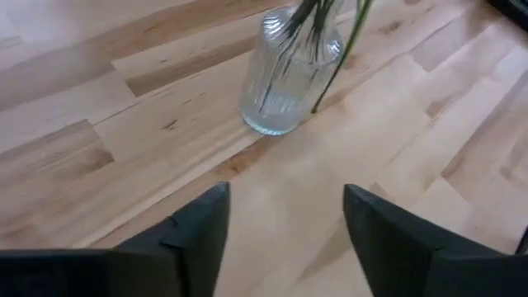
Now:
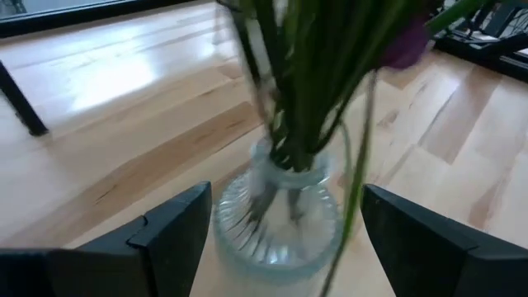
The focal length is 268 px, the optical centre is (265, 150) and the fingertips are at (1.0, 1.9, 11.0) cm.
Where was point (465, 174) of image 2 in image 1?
[436, 81]
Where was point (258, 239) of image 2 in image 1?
[293, 44]
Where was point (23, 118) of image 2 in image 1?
out of view
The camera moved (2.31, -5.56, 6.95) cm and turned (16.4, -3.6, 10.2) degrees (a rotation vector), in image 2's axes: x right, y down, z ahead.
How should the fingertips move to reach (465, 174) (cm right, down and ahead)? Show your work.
Same point in image 1: (436, 81)
Lens distortion: small
Corrected for the turn = (436, 81) rotated by (-16.4, 3.6, -10.2) degrees = (443, 127)
Parallax in y = 127 - 174 = -47 px
Pixels from centre = 127 - 150 = -23 px
Depth = (focal length * move down - pixels from centre * move ahead) / parallax = (268 * (-5.56) - (-23) * 6.95) / (-47) = (-1490.08 - (-159.85)) / (-47) = -1330.23 / (-47) = 28.3 cm
Right of the camera: about 21.4 cm
Down from the camera: about 2.6 cm
Offset = (right, down, depth) - fingertips = (21.4, 2.6, 28.3) - (1.0, 1.9, 11.0) = (20.4, 0.7, 17.3) cm
Between the fingers? no
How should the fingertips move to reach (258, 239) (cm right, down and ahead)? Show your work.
Same point in image 1: (293, 44)
Lens distortion: small
Corrected for the turn = (293, 44) rotated by (-16.4, 3.6, -10.2) degrees = (296, 121)
Parallax in y = 121 - 239 = -118 px
Pixels from centre = 121 - 150 = -29 px
Depth = (focal length * move down - pixels from centre * move ahead) / parallax = (268 * (-5.56) - (-29) * 6.95) / (-118) = (-1490.08 - (-201.55)) / (-118) = -1288.53 / (-118) = 10.9 cm
Right of the camera = (x - centre x) * depth / focal length = (258 - 265) * 10.9 / 268 = -0.3 cm
Down from the camera = (y - centre y) * depth / focal length = (239 - 150) * 10.9 / 268 = 3.6 cm
Offset = (right, down, depth) - fingertips = (-0.3, 3.6, 10.9) - (1.0, 1.9, 11.0) = (-1.3, 1.7, -0.1) cm
Between the fingers? maybe
